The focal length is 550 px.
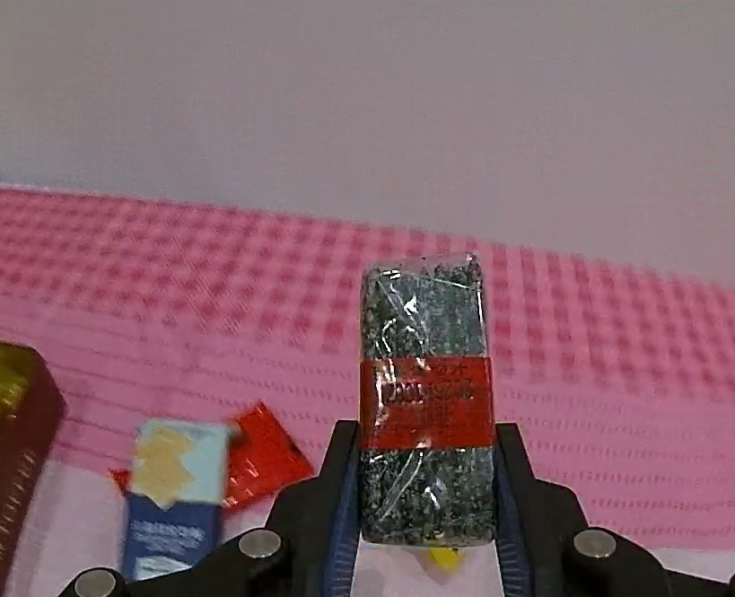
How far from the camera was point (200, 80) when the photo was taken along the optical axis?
0.454 m

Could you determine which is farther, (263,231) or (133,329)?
(263,231)

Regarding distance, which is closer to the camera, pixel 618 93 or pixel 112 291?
pixel 618 93

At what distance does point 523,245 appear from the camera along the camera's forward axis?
1.672 feet

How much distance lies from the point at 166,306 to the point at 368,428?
1.169 feet

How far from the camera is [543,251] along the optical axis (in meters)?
0.507

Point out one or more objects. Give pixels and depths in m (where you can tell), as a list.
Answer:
- red packet (264,465): 0.318 m
- blue cracker pack (174,496): 0.279 m
- red band (425,371)
- open gold tin (17,496): 0.275 m

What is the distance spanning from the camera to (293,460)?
1.063ft

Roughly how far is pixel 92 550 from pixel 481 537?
0.895 feet

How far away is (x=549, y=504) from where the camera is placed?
0.089 m

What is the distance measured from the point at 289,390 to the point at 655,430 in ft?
0.872

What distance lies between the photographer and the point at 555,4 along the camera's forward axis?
363mm

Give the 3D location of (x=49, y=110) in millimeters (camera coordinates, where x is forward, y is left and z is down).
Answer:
(492, 342, -195)

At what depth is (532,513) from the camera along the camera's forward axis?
3.42 inches

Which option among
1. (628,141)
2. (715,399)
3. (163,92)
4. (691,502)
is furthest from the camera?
(163,92)

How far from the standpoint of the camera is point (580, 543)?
0.075m

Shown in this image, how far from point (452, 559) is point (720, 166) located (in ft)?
1.318

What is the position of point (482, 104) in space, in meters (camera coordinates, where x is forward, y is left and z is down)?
(0.429, -0.092, -0.160)
